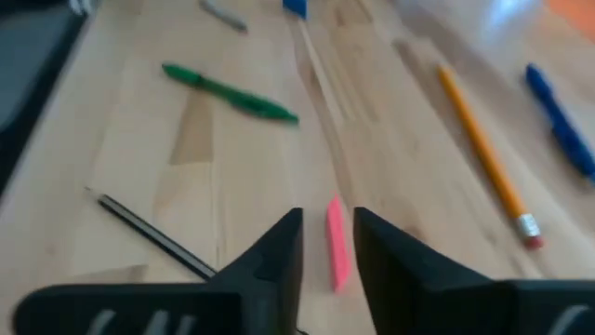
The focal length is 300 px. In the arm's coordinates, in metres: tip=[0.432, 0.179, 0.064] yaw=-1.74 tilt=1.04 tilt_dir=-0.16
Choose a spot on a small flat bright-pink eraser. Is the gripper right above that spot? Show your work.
Small flat bright-pink eraser: at (336, 253)
Where the gripper would land: (324, 284)
Gap right in the image ≈ 0.008 m
Gap up in the image ≈ 0.018 m
Image right, in the arm's axes = (cos(yaw), sin(yaw)) = (cos(-1.74), sin(-1.74)) = (-0.168, -0.986)
Image up, in the arm's axes = (-sin(yaw), cos(yaw)) = (0.986, -0.168)
Move = gap right × image right + gap up × image up = 0.008 × (-0.168, -0.986) + 0.018 × (0.986, -0.168) = (0.016, -0.011) m
New position = tip + move = (0.432, 0.179) + (0.016, -0.011) = (0.448, 0.168) m
Length of the move = √(0.016² + (-0.011)²) = 0.019 m
Lined up (within 0.02 m)? 0.019 < 0.02, so yes
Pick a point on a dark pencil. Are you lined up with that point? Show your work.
Dark pencil: at (152, 236)
Where the gripper would land: (324, 284)
Gap right in the image ≈ -0.101 m
Gap up in the image ≈ 0.026 m
Image right, in the arm's axes = (cos(yaw), sin(yaw)) = (cos(-1.74), sin(-1.74)) = (-0.168, -0.986)
Image up, in the arm's axes = (-sin(yaw), cos(yaw)) = (0.986, -0.168)
Move = gap right × image right + gap up × image up = -0.101 × (-0.168, -0.986) + 0.026 × (0.986, -0.168) = (0.043, 0.095) m
New position = tip + move = (0.432, 0.179) + (0.043, 0.095) = (0.475, 0.274) m
Length of the move = √(0.043² + 0.095²) = 0.104 m
Lined up (within 0.02 m)? 0.104 ≥ 0.02, so no
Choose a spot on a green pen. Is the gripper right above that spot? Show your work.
Green pen: at (229, 91)
Where the gripper would land: (324, 284)
Gap right in the image ≈ -0.073 m
Gap up in the image ≈ 0.153 m
Image right, in the arm's axes = (cos(yaw), sin(yaw)) = (cos(-1.74), sin(-1.74)) = (-0.168, -0.986)
Image up, in the arm's axes = (-sin(yaw), cos(yaw)) = (0.986, -0.168)
Move = gap right × image right + gap up × image up = -0.073 × (-0.168, -0.986) + 0.153 × (0.986, -0.168) = (0.163, 0.046) m
New position = tip + move = (0.432, 0.179) + (0.163, 0.046) = (0.595, 0.225) m
Length of the move = √(0.163² + 0.046²) = 0.169 m
Lined up (within 0.02 m)? 0.169 ≥ 0.02, so no
